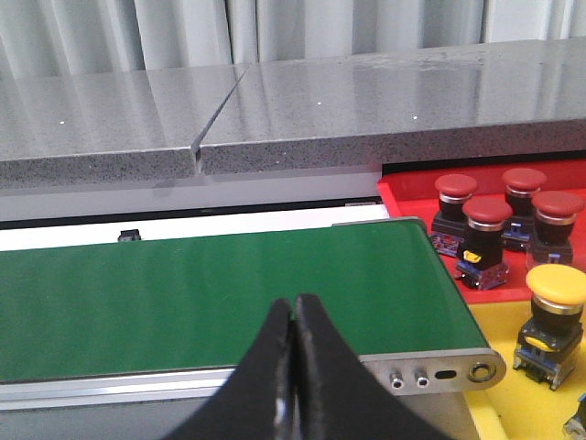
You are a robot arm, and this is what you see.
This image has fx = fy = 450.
### Distance to point [281, 235] exceeds distance to point [455, 375] by how much? Report lengths in cm. Format: JSON
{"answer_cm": 12.6}

### Distance to point [407, 183] exceeds distance to point [255, 266] by how much? Report lengths in cm. Format: JSON
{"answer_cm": 21.2}

### Distance to point [187, 280] exceeds distance to point [55, 369] by how much? Report lengths in cm. Format: JSON
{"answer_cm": 6.7}

### Point [24, 291] is how far from the camera? Report lengths in cm. Format: JSON
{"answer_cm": 33.6}

### Straight-line distance, point [455, 375] to point [24, 291]? Report lengths in cm. Format: JSON
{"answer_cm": 30.2}

